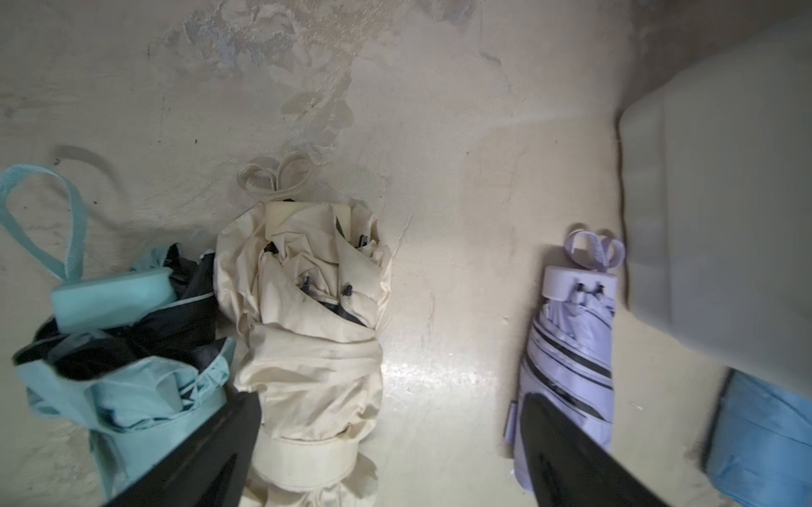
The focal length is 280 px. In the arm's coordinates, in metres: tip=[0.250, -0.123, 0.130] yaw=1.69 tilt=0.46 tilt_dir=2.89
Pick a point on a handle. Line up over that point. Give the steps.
Handle: pixel (66, 271)
Where the gripper would land: (371, 333)
Gap right in the picture ≈ -0.157 m
Gap up in the picture ≈ 0.037 m
Picture right, in the arm's axes = (cos(yaw), sin(yaw)) = (cos(1.69), sin(1.69)) = (-0.119, 0.993)
Picture up, in the arm's axes = (-sin(yaw), cos(yaw)) = (-0.993, -0.119)
Move = gap right × picture right + gap up × picture up = -0.157 × (-0.119, 0.993) + 0.037 × (-0.993, -0.119) = (-0.018, -0.160) m
New position = tip + move = (0.250, -0.123) + (-0.018, -0.160) = (0.232, -0.283) m
Length of the move = √((-0.018)² + (-0.160)²) = 0.161 m
Lined up already (within 0.02 m)? 0.161 ≥ 0.02, so no
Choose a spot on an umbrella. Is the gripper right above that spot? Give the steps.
Umbrella: pixel (565, 368)
Where the gripper would land: (371, 333)
Gap right in the picture ≈ 0.136 m
Gap up in the picture ≈ -0.034 m
Picture right, in the arm's axes = (cos(yaw), sin(yaw)) = (cos(1.69), sin(1.69)) = (-0.119, 0.993)
Picture up, in the arm's axes = (-sin(yaw), cos(yaw)) = (-0.993, -0.119)
Move = gap right × picture right + gap up × picture up = 0.136 × (-0.119, 0.993) + (-0.034) × (-0.993, -0.119) = (0.018, 0.139) m
New position = tip + move = (0.250, -0.123) + (0.018, 0.139) = (0.268, 0.016) m
Length of the move = √(0.018² + 0.139²) = 0.140 m
Lined up (within 0.02 m)? 0.140 ≥ 0.02, so no
